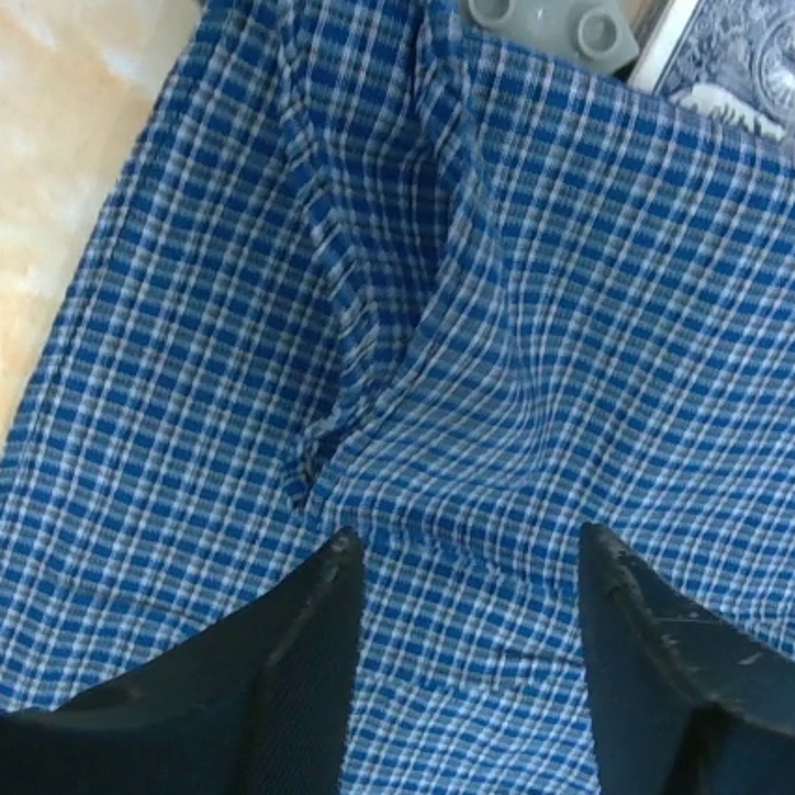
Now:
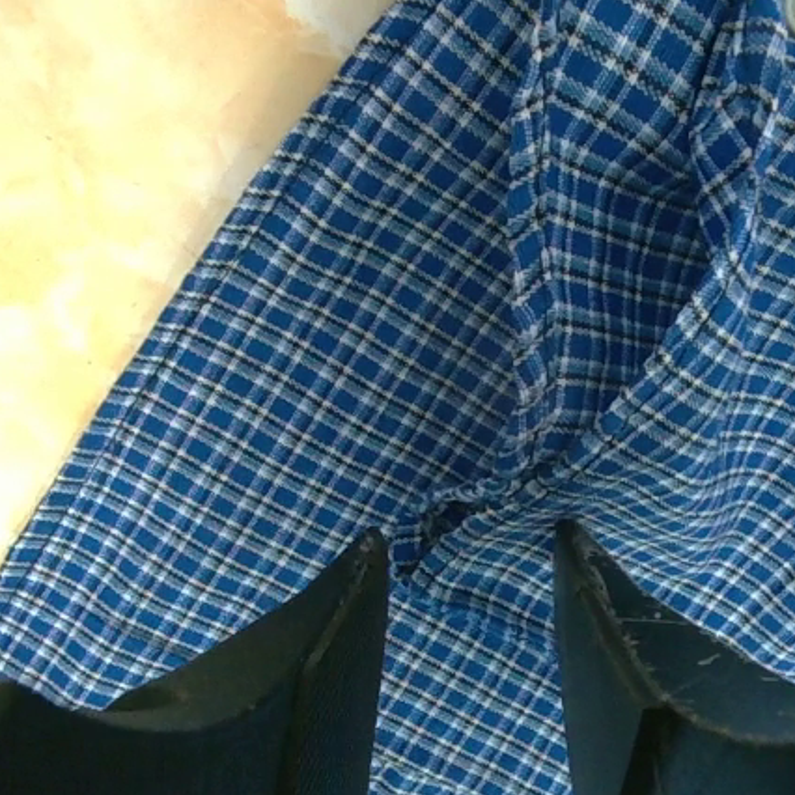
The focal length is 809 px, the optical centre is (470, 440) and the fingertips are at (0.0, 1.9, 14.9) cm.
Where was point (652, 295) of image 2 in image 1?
[429, 238]
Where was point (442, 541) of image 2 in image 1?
[323, 471]
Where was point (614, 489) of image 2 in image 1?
[451, 398]
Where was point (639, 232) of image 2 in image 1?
[405, 191]
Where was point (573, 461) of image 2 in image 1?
[408, 370]
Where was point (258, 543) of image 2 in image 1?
[168, 495]
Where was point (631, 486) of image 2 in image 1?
[463, 390]
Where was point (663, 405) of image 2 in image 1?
[461, 310]
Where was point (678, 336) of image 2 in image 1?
[452, 254]
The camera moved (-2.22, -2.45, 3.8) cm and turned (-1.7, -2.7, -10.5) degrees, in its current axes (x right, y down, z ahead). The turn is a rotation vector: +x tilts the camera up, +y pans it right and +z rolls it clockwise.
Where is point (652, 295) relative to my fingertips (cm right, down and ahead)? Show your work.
In image 1: (429, 238)
Lens distortion: small
Without the rotation = (429, 238) rotated by (1.7, 2.7, 10.5) degrees = (507, 212)
Shift in x = 507 − 652 = -145 px
Pixels from centre = 507 − 470 = 37 px
Depth = (focal length × move right − pixels from centre × move ahead) / shift = (809 × (-2.22) − 37 × 3.8) / (-145) = (-1795.98 − 140.6) / (-145) = -1936.58 / (-145) = 13.4 cm
Right of the camera = (x − centre x) × depth / focal length = (652 − 470) × 13.4 / 809 = 3.0 cm
Down from the camera = (y − centre y) × depth / focal length = (295 − 440) × 13.4 / 809 = -2.4 cm
Offset = (right, down, depth) − fingertips = (3.0, -2.4, 13.4) − (0.0, 1.9, 14.9) = (3.0, -4.3, -1.5) cm
Is that point where the fingertips would close? no
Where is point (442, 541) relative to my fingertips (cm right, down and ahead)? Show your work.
In image 1: (323, 471)
Lens distortion: small
Without the rotation = (323, 471) rotated by (1.7, 2.7, 10.5) degrees = (361, 423)
Shift in y = 423 − 541 = -118 px
Pixels from centre = 423 − 440 = -17 px
Depth = (focal length × move down − pixels from centre × move ahead) / shift = (809 × (-2.45) − (-17) × 3.8) / (-118) = (-1982.05 − (-64.6)) / (-118) = -1917.45 / (-118) = 16.2 cm
Right of the camera = (x − centre x) × depth / focal length = (442 − 470) × 16.2 / 809 = -0.6 cm
Down from the camera = (y − centre y) × depth / focal length = (541 − 440) × 16.2 / 809 = 2.0 cm
Offset = (right, down, depth) − fingertips = (-0.6, 2.0, 16.2) − (0.0, 1.9, 14.9) = (-0.6, 0.1, 1.3) cm
Is that point where the fingertips would close? maybe
